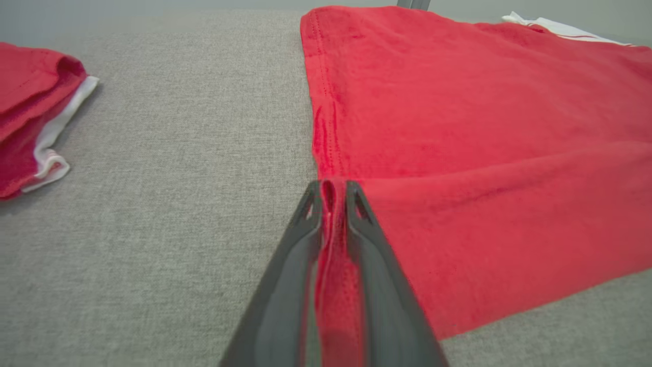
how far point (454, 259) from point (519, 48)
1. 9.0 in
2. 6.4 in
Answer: 1. 9.0 in
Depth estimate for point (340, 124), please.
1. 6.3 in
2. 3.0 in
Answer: 1. 6.3 in
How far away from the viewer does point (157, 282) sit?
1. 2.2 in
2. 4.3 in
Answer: 2. 4.3 in
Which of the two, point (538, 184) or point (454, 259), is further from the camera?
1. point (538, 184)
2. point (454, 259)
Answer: 1. point (538, 184)
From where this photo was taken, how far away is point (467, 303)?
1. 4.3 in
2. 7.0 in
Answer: 1. 4.3 in
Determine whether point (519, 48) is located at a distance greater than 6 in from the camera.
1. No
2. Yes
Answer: 2. Yes
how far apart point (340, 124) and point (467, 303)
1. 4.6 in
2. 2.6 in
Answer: 1. 4.6 in
